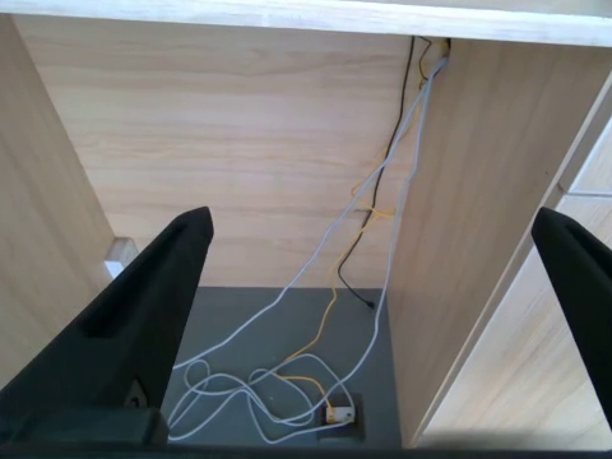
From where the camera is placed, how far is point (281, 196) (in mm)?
1069

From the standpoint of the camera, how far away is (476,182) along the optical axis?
0.581 m

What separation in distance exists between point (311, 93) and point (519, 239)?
0.561 metres

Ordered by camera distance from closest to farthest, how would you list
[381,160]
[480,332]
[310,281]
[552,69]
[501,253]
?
[552,69] → [501,253] → [480,332] → [381,160] → [310,281]

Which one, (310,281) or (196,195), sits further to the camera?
(310,281)

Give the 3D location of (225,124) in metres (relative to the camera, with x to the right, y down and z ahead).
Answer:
(-0.167, -0.222, 0.942)

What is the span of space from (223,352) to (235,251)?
27.5cm

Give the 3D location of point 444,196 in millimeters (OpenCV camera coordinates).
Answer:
(240, -55, 723)

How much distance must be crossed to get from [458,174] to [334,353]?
2.255 ft

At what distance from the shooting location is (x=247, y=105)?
90.6 centimetres

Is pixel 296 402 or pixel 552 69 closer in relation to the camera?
pixel 552 69

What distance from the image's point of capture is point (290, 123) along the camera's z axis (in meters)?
0.926

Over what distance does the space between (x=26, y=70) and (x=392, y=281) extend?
948mm

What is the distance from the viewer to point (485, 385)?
0.647 metres

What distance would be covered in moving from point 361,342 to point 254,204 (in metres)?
0.480

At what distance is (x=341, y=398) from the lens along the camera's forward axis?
1.091 metres

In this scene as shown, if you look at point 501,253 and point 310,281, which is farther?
point 310,281

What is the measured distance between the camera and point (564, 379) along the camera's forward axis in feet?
1.996

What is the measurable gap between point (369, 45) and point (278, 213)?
470 millimetres

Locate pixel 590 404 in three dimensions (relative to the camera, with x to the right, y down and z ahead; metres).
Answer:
(0.477, 0.293, 0.674)

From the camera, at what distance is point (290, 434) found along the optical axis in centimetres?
104.8

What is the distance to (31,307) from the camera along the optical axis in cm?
88.8

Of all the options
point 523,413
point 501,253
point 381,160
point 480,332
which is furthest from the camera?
point 381,160
